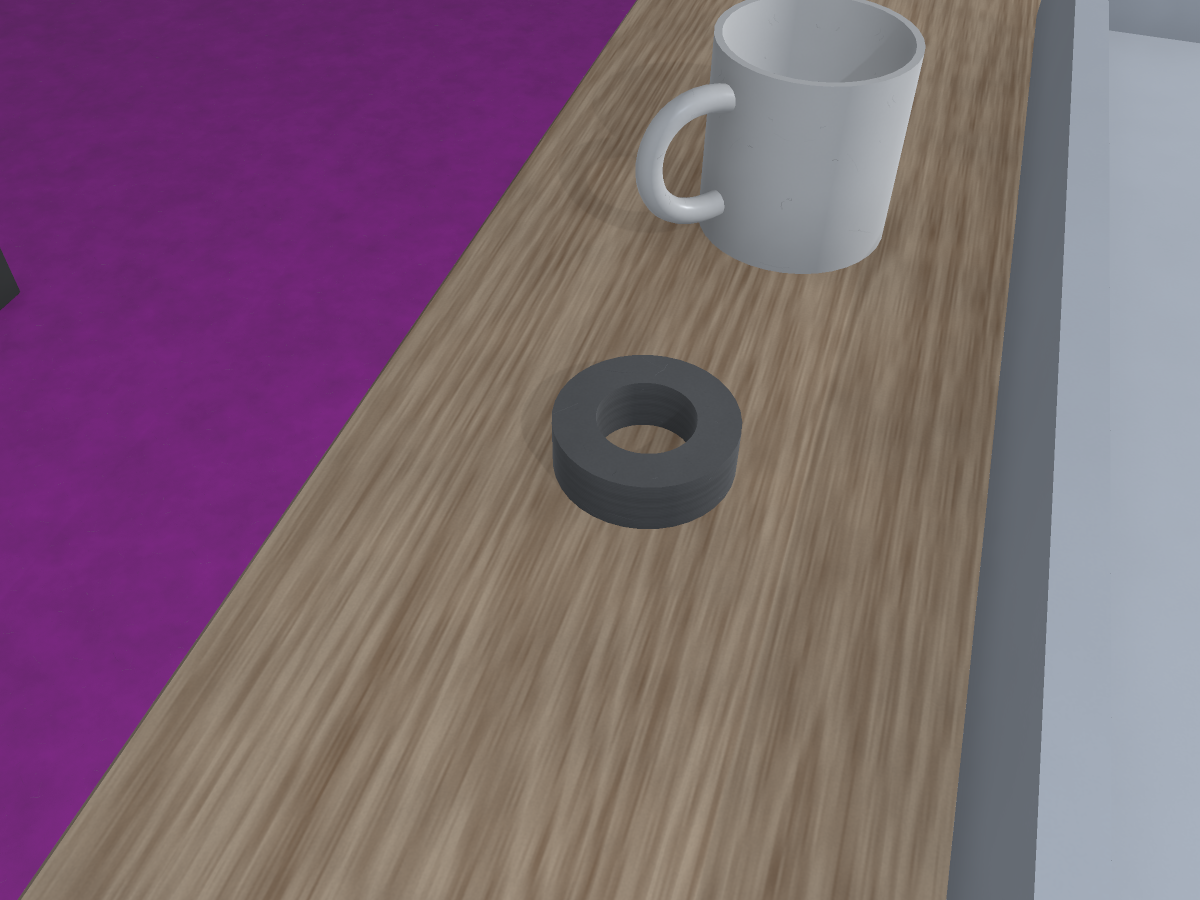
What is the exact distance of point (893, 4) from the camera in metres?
0.600

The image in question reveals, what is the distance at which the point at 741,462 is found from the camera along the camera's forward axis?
357 mm

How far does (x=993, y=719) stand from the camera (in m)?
0.254

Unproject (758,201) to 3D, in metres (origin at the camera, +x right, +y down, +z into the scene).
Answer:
(0.059, -0.093, 0.411)

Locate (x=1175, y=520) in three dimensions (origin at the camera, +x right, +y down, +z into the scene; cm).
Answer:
(17.7, 2.2, 33.8)

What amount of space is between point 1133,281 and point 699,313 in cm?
16.9

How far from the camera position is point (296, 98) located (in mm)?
2158

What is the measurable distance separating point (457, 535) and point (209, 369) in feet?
4.519

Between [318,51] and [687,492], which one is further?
[318,51]

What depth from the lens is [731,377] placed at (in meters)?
0.386

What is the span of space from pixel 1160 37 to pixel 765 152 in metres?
0.307

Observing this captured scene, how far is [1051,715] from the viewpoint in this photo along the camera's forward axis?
0.208 metres

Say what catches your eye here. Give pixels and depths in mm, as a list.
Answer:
- mug [791,136]: 388 mm

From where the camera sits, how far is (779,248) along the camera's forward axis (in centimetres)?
42.2

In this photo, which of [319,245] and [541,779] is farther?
[319,245]

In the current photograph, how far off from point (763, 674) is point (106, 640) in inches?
45.64

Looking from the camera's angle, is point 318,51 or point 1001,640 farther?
point 318,51

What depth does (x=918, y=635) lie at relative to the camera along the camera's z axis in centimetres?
31.1
